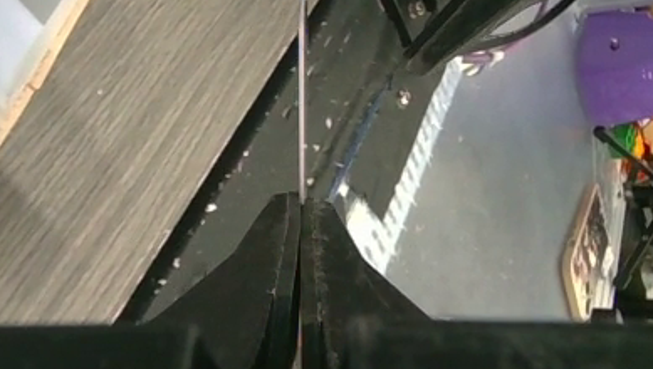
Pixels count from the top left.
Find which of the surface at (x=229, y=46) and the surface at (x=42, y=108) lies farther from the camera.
the surface at (x=229, y=46)
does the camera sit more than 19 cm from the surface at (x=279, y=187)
yes
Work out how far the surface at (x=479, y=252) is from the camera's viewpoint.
roughly 52 cm
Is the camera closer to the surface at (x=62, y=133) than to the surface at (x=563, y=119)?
yes
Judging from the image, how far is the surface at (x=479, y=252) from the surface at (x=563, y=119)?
roughly 26 cm
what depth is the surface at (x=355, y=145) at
roughly 38 cm
